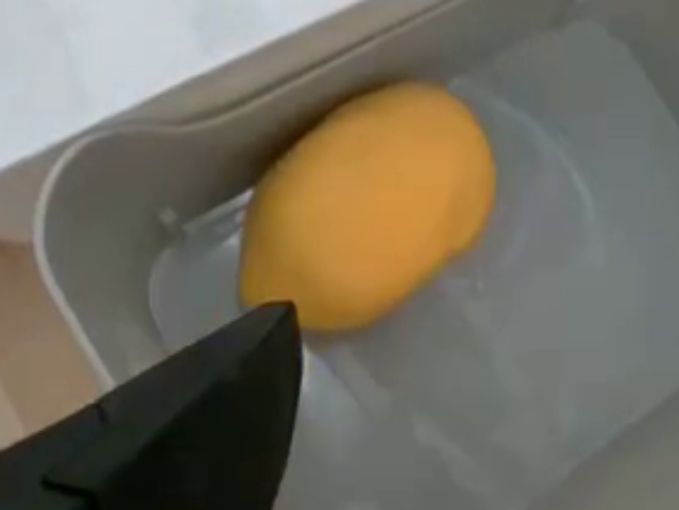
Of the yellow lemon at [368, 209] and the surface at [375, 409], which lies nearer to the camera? I'd say the yellow lemon at [368, 209].
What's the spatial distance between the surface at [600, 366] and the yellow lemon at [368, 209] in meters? Best guess: 0.100 m.
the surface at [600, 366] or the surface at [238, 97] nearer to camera Pretty sure it's the surface at [238, 97].
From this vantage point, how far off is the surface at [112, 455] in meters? It's roughly 0.070 m from the lens.
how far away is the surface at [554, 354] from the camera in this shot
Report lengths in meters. 0.242 m.
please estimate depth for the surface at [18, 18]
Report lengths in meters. The depth is 0.244 m.
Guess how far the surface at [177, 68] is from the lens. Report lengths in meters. I'd estimate 0.245 m.
